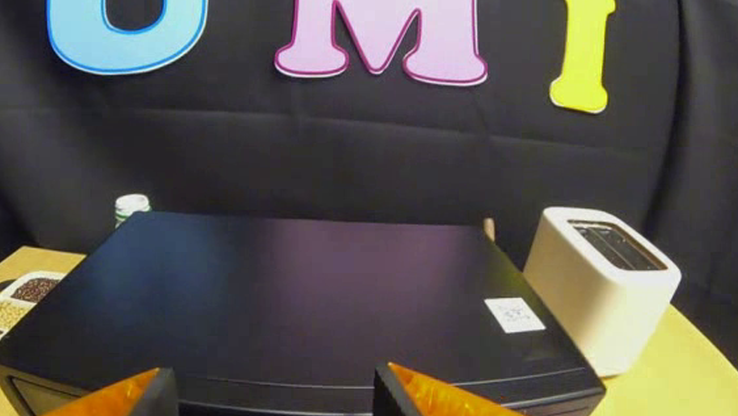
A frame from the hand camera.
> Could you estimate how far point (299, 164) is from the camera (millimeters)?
701 millimetres
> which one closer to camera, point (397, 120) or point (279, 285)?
point (279, 285)
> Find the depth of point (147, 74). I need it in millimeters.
593 millimetres
